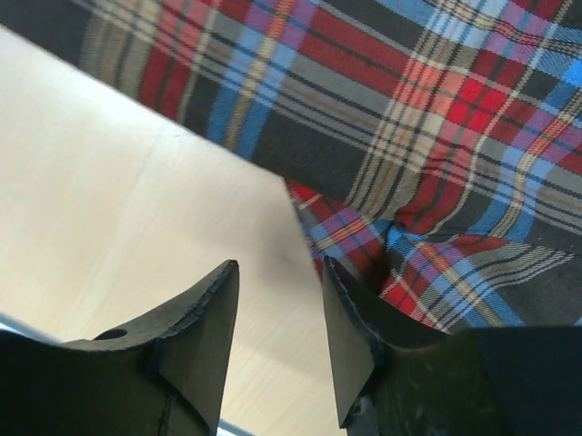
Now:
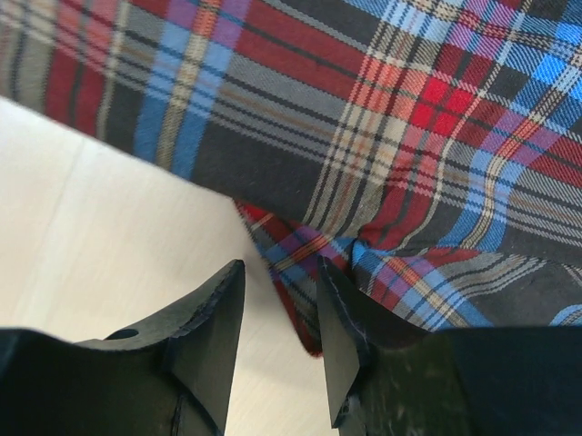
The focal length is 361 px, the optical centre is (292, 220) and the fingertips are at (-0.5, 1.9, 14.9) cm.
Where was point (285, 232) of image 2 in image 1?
[329, 212]
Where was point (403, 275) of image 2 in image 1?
[433, 262]
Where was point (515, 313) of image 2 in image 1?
[541, 306]
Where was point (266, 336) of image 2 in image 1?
[298, 318]
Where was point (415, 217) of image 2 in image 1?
[447, 204]
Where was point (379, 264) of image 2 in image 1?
[412, 250]
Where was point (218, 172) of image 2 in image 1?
[275, 154]
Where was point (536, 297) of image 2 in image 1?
[563, 292]
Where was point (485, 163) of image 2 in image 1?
[515, 159]
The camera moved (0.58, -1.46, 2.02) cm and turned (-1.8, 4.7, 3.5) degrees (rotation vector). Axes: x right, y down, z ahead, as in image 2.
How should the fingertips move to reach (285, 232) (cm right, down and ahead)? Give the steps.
In image 1: (329, 212)
Lens distortion: small
With the camera's turn undone = (329, 212) rotated by (1.8, -4.7, -3.5) degrees = (298, 199)
Disparity in y = 199 - 232 = -33 px
Pixels from centre = 199 - 220 = -21 px
Depth = (focal length * move down - pixels from centre * move ahead) / disparity = (361 * (-1.46) - (-21) * 2.02) / (-33) = (-527.06 - (-42.42)) / (-33) = -484.64 / (-33) = 14.7 cm
Right of the camera = (x - centre x) * depth / focal length = (285 - 292) * 14.7 / 361 = -0.3 cm
Down from the camera = (y - centre y) * depth / focal length = (232 - 220) * 14.7 / 361 = 0.5 cm
Offset = (right, down, depth) - fingertips = (-0.3, 0.5, 14.7) - (-0.5, 1.9, 14.9) = (0.2, -1.4, -0.2) cm
If I closed now, would that point be between the fingertips? maybe
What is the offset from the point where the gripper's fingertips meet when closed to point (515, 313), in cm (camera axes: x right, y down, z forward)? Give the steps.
In image 1: (541, 306)
Lens distortion: small
With the camera's turn undone = (541, 306) rotated by (1.8, -4.7, -3.5) degrees = (502, 276)
Disparity in y = 276 - 313 = -37 px
Pixels from centre = 276 - 220 = 56 px
Depth = (focal length * move down - pixels from centre * move ahead) / disparity = (361 * (-1.46) - 56 * 2.02) / (-37) = (-527.06 - 113.12) / (-37) = -640.18 / (-37) = 17.3 cm
Right of the camera = (x - centre x) * depth / focal length = (515 - 292) * 17.3 / 361 = 10.7 cm
Down from the camera = (y - centre y) * depth / focal length = (313 - 220) * 17.3 / 361 = 4.5 cm
Offset = (right, down, depth) - fingertips = (10.7, 4.5, 17.3) - (-0.5, 1.9, 14.9) = (11.2, 2.6, 2.4) cm
If I closed now, would that point be between the fingertips? no
